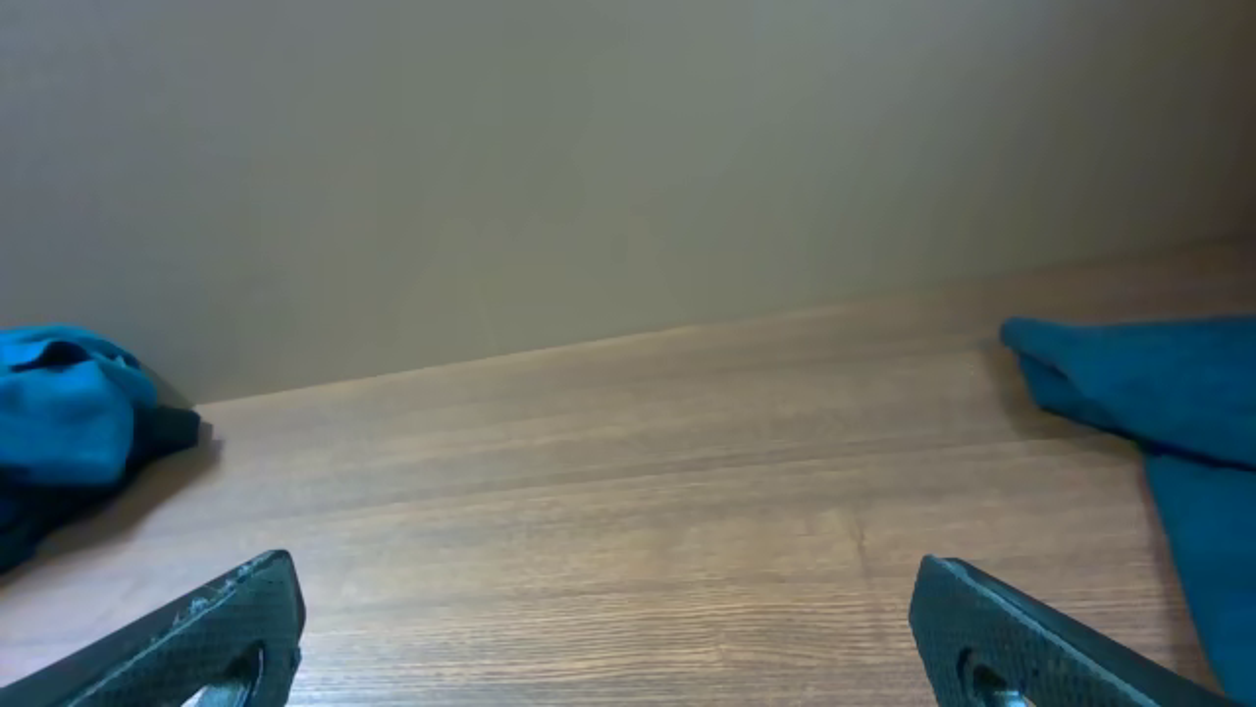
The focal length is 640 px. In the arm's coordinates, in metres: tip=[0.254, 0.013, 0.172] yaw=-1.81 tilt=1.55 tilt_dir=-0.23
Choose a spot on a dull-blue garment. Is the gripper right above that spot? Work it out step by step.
Dull-blue garment: pixel (1152, 381)
Going straight down, the gripper lands: below the image
Offset right in the image: about 0.261 m
Offset up in the image: about 0.230 m
Image right, in the arm's axes = (cos(yaw), sin(yaw)) = (cos(-1.81), sin(-1.81)) = (-0.237, -0.972)
Image up, in the arm's axes = (-sin(yaw), cos(yaw)) = (0.972, -0.237)
Move = offset right * image right + offset up * image up = 0.261 * (-0.237, -0.972) + 0.230 * (0.972, -0.237) = (0.162, -0.308) m
Target = tip + move = (0.254, 0.013) + (0.162, -0.308) = (0.416, -0.295) m
Length of the move = sqrt(0.162^2 + (-0.308)^2) = 0.348 m
Lined up (within 0.02 m)? 0.348 >= 0.02, so no
